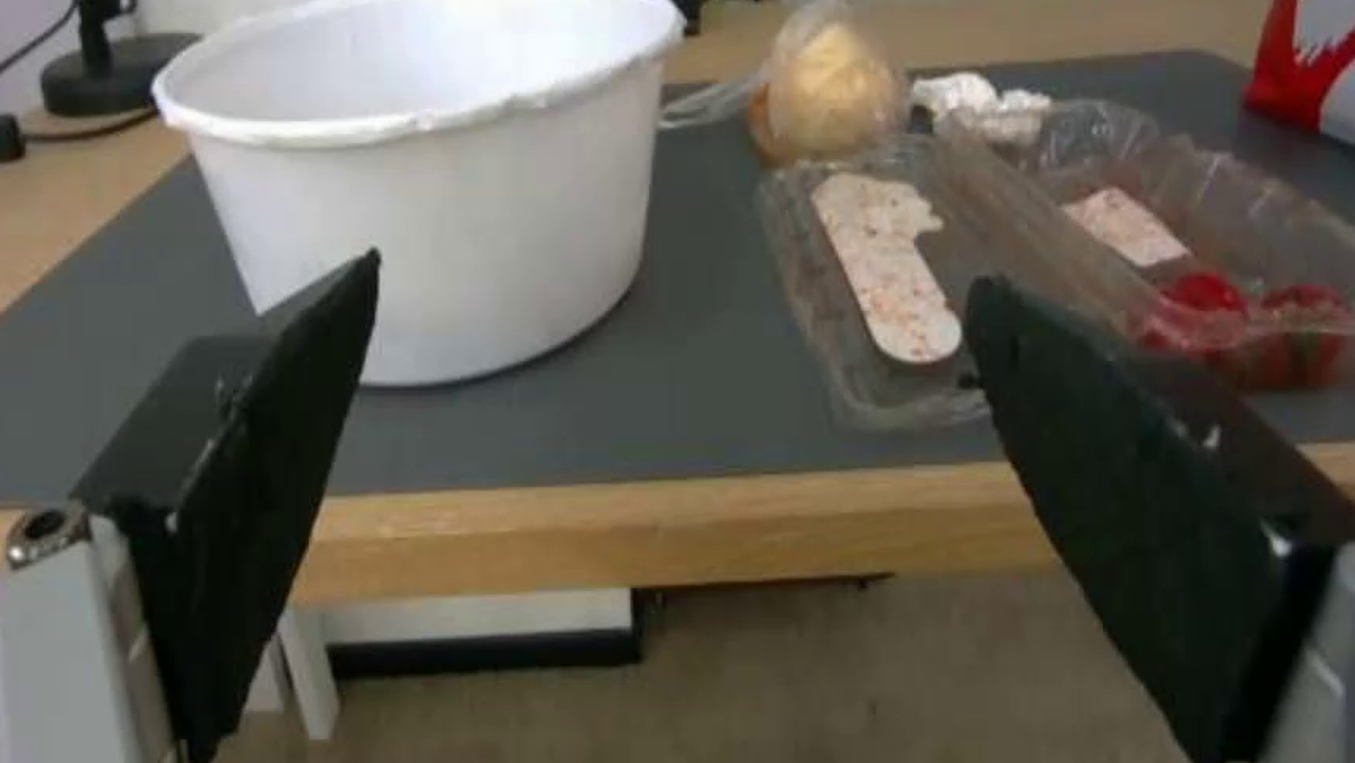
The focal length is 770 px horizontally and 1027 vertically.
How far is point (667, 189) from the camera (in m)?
0.455
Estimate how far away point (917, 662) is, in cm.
118.5
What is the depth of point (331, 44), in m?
0.416
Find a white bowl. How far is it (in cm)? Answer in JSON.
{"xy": [440, 158], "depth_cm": 26.1}
